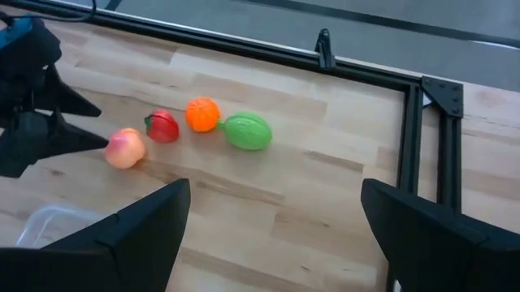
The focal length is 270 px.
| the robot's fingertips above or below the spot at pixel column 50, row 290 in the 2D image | above |
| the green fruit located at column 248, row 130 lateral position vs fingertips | 2.6 cm left |
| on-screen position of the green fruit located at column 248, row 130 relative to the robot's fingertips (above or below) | above |
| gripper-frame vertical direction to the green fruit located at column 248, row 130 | down |
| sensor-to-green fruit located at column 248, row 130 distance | 36.4 cm |
